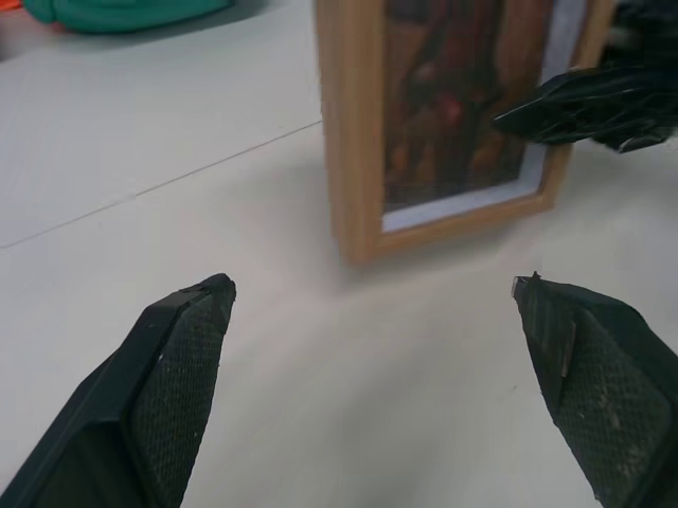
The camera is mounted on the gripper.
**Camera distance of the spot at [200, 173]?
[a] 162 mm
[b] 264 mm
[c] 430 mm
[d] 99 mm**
b

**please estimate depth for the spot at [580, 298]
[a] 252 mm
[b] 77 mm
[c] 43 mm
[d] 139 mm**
b

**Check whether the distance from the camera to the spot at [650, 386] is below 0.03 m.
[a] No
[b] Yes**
a

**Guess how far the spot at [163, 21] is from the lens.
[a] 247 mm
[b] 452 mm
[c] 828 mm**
b

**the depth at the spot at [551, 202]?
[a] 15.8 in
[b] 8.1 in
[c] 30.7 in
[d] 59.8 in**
b

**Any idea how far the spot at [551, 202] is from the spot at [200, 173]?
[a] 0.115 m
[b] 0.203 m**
b

